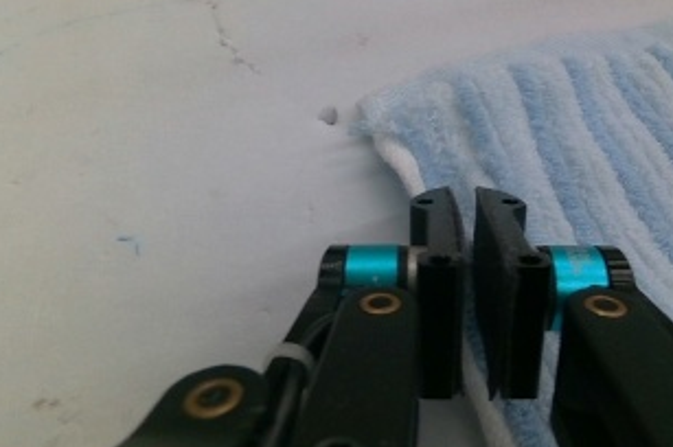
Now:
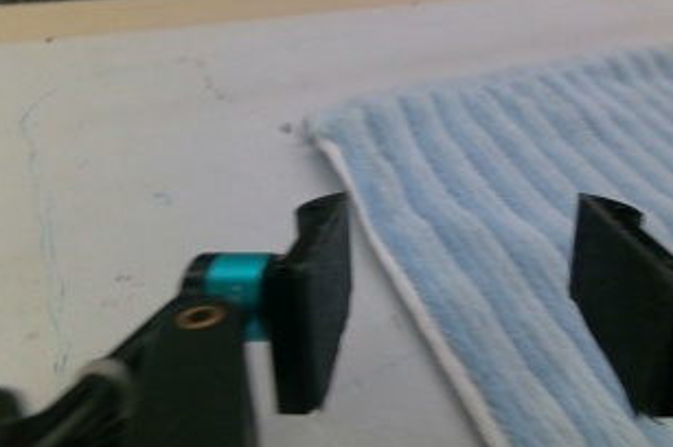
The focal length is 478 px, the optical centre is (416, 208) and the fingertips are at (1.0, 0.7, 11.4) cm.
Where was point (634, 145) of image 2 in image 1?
out of view
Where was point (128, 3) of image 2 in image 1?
out of view
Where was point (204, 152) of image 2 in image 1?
[204, 158]
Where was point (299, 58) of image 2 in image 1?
out of view
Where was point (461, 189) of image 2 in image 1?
[602, 239]
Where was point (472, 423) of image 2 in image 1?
out of view
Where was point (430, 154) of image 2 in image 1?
[558, 170]
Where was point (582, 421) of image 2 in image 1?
out of view
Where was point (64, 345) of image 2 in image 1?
out of view
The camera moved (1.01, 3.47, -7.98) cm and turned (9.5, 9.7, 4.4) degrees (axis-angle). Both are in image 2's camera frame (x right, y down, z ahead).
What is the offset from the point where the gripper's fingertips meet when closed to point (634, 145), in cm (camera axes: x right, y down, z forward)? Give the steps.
Same point in image 1: out of view, so can't triangulate
Estimated depth ~ 24.6 cm
Right of the camera = (x - centre x) * depth / focal length = (634 - 416) * 24.6 / 478 = 11.2 cm
Down from the camera = (y - centre y) * depth / focal length = (145 - 208) * 24.6 / 478 = -3.2 cm
Offset = (right, down, depth) - fingertips = (11.2, -3.2, 24.6) - (1.0, 0.7, 11.4) = (10.2, -3.9, 13.2) cm
Between the fingers? no
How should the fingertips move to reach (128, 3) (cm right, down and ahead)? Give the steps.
Same point in image 1: out of view, so can't triangulate
Estimated depth ~ 25.6 cm
Right of the camera ~ -15.7 cm
Down from the camera ~ -11.1 cm
Offset = (right, down, depth) - fingertips = (-15.7, -11.1, 25.6) - (1.0, 0.7, 11.4) = (-16.7, -11.8, 14.2) cm
Between the fingers? no
